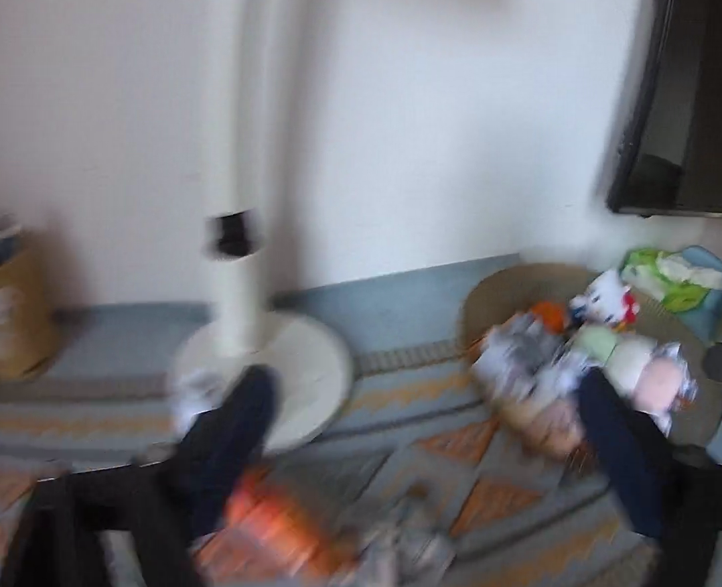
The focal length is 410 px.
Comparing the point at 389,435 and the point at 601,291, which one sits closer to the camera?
the point at 389,435

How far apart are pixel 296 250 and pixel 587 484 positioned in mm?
341

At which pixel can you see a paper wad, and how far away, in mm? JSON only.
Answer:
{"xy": [406, 547], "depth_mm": 241}

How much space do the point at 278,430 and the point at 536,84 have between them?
39.4cm

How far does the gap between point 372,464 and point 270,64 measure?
1.057 feet

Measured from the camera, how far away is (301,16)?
0.889 ft

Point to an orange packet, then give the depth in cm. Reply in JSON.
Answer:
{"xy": [286, 520], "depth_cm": 21.4}

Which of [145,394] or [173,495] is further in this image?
[145,394]

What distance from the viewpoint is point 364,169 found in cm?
36.8

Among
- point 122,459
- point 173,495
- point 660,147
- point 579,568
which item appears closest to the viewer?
point 173,495

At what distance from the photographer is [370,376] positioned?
36.8 cm

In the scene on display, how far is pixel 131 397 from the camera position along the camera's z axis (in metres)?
0.317

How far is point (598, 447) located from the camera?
0.280 ft

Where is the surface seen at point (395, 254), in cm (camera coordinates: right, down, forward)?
(3.6, -4.1, 43.5)

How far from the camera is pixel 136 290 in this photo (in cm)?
38.2

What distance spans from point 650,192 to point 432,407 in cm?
30.2

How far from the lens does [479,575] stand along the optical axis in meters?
0.222

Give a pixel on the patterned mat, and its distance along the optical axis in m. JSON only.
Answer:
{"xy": [112, 413], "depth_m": 0.300}

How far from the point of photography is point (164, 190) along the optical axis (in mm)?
331

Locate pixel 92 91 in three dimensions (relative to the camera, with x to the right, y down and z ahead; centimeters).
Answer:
(-23.2, -15.7, 26.0)
